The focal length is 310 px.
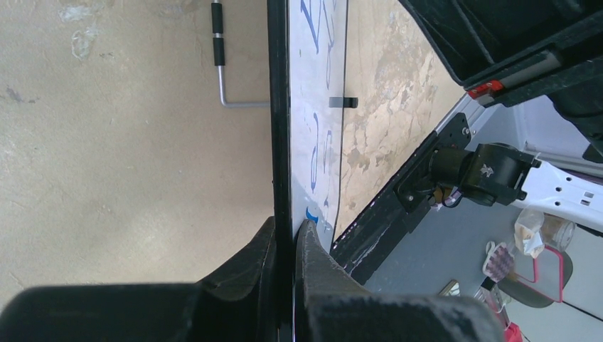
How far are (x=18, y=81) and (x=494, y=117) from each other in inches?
28.43

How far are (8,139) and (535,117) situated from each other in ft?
2.852

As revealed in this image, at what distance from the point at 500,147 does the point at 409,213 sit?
0.179 m

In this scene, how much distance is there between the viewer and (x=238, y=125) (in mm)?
333

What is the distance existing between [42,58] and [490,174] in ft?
1.661

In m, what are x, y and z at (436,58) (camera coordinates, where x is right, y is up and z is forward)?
(0.207, 0.184, 0.483)

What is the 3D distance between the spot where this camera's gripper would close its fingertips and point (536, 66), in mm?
154

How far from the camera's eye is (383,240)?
0.516 meters

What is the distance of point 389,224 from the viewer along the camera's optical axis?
516 mm

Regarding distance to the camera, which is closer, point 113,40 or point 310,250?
point 310,250

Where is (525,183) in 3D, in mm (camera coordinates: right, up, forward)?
(293, -13, 405)

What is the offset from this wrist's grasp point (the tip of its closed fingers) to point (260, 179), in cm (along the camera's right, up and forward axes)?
(-4.7, 1.8, 21.7)

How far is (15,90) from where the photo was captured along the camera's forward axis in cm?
22.9

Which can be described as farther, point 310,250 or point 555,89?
point 555,89

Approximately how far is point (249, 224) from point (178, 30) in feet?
0.723

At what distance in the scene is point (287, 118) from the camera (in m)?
0.096

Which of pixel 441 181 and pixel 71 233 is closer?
pixel 71 233

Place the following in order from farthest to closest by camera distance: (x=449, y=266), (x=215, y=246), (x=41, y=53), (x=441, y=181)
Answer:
1. (x=449, y=266)
2. (x=441, y=181)
3. (x=215, y=246)
4. (x=41, y=53)

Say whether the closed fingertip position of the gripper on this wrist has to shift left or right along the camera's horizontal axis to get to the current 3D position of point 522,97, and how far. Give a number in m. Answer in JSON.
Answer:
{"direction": "right", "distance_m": 0.131}

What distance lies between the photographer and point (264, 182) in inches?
14.55

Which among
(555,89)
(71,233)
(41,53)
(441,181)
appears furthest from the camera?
(441,181)

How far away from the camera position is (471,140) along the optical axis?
0.595 meters

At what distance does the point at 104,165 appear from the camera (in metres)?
0.274

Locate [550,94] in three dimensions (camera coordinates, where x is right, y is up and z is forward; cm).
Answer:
(14.0, 4.5, 17.3)

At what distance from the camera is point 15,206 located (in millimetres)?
247

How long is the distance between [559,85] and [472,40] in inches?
2.01

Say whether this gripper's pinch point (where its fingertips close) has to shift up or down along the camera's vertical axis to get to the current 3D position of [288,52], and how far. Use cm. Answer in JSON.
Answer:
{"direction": "up", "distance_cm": 6.0}
